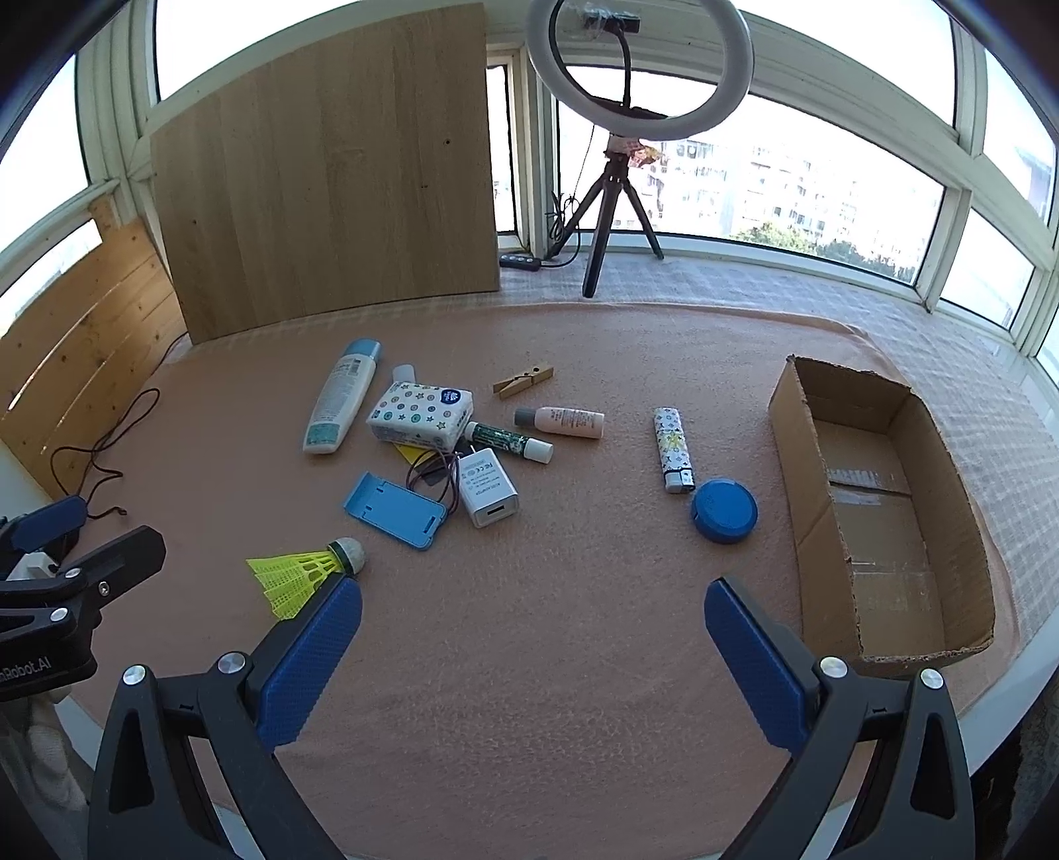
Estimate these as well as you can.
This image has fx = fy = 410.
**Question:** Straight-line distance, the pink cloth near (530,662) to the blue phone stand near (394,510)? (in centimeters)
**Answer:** About 14.5 cm

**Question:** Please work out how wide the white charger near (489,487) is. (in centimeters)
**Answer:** About 3.5 cm

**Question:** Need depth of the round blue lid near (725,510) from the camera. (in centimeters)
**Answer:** About 26.4 cm

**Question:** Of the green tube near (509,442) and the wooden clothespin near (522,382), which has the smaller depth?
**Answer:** The green tube

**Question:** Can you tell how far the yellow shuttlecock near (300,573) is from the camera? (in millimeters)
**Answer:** About 216 mm

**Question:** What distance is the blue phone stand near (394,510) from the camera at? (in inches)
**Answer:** About 11.2 in

